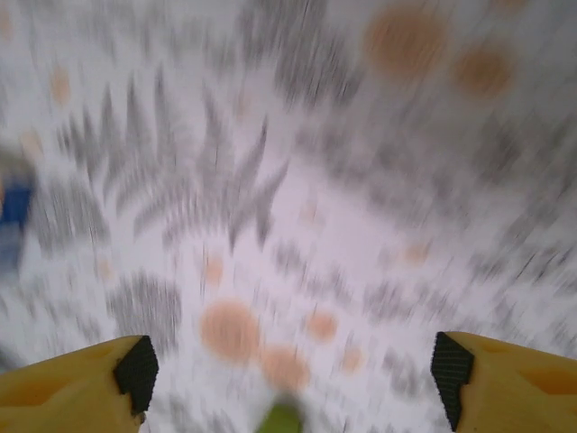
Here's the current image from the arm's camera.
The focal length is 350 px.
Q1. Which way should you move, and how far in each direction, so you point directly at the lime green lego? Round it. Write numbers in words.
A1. left one centimetre and down thirteen centimetres

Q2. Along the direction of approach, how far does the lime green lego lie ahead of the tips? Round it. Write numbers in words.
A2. seven centimetres

